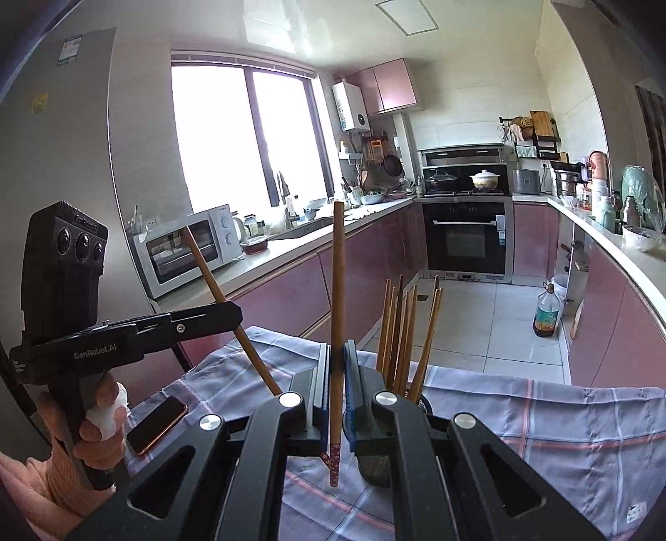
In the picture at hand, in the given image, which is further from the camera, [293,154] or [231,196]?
[293,154]

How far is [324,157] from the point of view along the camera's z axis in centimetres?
216.9

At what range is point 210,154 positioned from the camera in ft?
4.239

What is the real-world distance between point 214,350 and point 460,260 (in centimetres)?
209.0

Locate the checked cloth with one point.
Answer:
(541,424)

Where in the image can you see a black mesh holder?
[376, 461]

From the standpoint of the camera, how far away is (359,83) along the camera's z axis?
204.7 cm

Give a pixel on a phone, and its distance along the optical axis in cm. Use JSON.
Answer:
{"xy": [160, 422], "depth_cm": 34.5}

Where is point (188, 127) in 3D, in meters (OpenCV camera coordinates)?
(-0.872, -0.958, 1.116)

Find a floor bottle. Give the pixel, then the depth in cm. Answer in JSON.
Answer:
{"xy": [545, 309], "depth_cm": 116.3}

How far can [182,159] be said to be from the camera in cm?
113.6

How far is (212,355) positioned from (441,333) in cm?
145.2

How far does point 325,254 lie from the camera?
1209 millimetres

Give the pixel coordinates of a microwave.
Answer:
[187, 250]

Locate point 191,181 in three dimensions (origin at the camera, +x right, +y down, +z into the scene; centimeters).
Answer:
(-82.7, -62.1, 121.8)

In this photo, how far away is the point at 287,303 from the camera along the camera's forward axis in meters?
1.032

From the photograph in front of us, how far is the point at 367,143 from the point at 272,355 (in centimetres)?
254.3

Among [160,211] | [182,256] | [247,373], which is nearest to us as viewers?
[247,373]

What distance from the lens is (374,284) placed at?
1646 mm

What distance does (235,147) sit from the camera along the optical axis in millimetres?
1439

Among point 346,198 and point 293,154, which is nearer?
point 293,154

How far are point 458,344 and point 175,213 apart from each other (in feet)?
5.917
